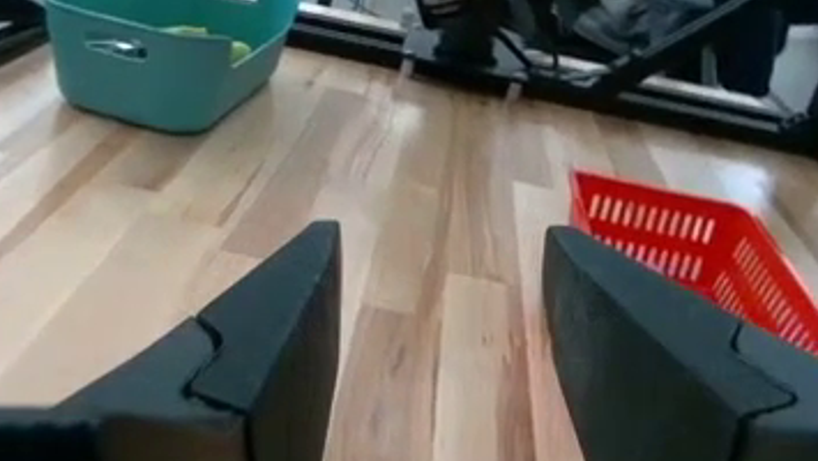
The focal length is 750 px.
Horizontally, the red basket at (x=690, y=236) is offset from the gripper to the right.
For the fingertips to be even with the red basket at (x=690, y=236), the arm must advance 29 cm.
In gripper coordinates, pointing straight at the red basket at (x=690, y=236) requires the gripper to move down.
